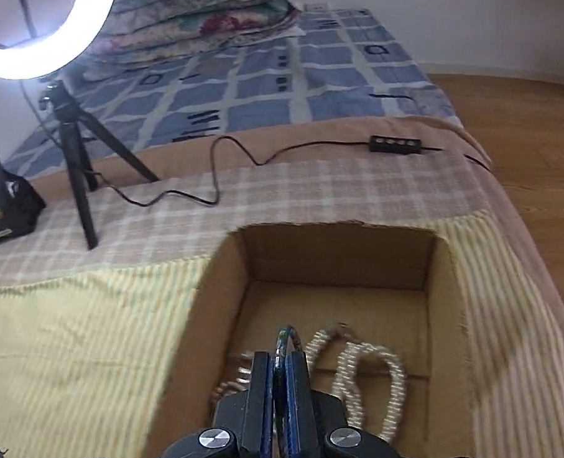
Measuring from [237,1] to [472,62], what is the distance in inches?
43.14

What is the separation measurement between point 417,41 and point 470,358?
5.188 feet

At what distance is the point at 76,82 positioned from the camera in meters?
1.075

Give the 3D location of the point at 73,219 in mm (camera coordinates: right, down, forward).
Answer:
(-286, -19, 474)

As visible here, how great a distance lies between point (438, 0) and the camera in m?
1.280

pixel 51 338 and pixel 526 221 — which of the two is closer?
pixel 51 338

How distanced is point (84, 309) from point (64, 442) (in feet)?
0.464

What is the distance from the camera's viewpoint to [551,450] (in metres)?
0.183

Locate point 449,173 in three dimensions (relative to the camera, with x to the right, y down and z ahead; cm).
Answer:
(19.4, -6.7, 41.4)

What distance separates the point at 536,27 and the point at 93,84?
5.893ft

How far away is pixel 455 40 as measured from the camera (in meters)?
1.391

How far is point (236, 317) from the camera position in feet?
0.993

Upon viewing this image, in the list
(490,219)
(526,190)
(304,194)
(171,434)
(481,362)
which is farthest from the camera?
(526,190)

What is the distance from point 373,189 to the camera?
1.376ft

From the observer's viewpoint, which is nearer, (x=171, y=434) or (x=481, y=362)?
(x=171, y=434)

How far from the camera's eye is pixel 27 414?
261 mm

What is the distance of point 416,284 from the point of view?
0.968 feet

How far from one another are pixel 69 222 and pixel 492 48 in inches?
67.83

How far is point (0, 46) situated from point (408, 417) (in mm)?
530

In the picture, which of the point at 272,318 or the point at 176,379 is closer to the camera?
the point at 176,379

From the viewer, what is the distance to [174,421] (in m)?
0.210

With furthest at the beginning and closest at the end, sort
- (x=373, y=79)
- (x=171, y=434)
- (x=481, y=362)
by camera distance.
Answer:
(x=373, y=79)
(x=481, y=362)
(x=171, y=434)

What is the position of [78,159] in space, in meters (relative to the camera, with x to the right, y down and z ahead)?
(-0.241, -0.088, 0.407)
